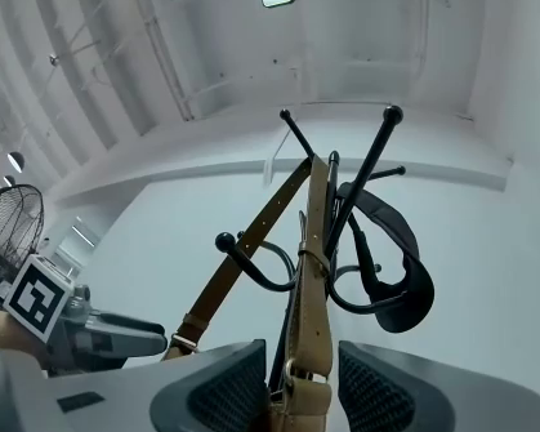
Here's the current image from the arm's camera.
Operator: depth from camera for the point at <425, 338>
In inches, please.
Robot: 13.0 inches
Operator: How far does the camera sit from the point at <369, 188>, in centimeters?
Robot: 77.9 centimeters
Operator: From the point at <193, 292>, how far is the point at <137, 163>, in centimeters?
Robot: 183.7 centimeters
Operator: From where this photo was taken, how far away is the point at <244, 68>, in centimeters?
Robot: 182.7 centimeters
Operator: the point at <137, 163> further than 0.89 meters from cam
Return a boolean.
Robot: True
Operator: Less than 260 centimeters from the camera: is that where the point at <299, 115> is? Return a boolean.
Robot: True
